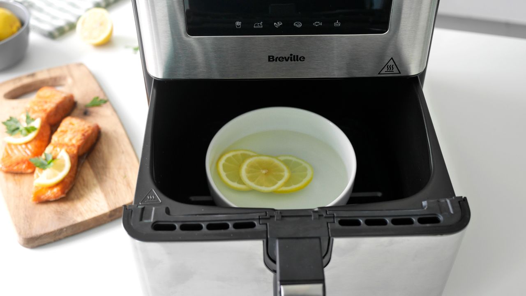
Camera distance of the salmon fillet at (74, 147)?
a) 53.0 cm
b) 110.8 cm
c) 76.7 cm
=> c
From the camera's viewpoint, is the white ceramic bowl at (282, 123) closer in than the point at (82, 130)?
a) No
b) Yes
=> b
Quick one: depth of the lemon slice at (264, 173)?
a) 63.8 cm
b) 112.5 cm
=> a
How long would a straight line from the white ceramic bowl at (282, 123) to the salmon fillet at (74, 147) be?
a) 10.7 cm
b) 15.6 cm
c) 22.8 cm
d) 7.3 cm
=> c
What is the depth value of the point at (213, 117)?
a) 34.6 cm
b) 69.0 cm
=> b
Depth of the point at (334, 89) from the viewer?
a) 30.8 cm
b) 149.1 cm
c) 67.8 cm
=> c
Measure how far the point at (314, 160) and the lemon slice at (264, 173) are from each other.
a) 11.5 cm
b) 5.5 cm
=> b
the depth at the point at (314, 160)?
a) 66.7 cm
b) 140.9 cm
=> a
